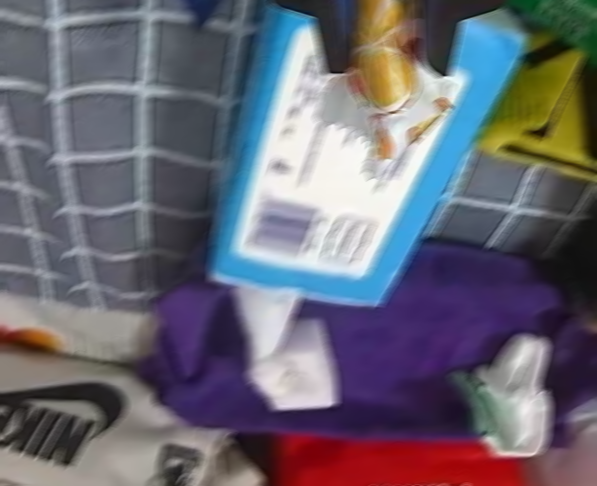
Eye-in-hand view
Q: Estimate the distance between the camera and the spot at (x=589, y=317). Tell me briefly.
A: Depth: 30.4 centimeters.
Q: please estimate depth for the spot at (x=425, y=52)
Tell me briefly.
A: Somewhere near 10.3 centimeters.
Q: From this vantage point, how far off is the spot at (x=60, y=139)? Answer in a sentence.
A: I'd say 26.5 centimeters.
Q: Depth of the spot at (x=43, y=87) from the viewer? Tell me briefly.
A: Somewhere near 24.4 centimeters.
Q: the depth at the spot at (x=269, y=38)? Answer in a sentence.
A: It's roughly 18.8 centimeters from the lens.
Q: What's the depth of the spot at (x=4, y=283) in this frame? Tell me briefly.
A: Depth: 37.0 centimeters.
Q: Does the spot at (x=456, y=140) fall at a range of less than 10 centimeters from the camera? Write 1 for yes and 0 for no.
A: 0
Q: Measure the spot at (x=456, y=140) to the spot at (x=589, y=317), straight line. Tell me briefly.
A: Close to 17.0 centimeters.
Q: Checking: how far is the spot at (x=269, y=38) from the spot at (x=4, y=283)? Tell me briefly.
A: Estimated: 29.2 centimeters.
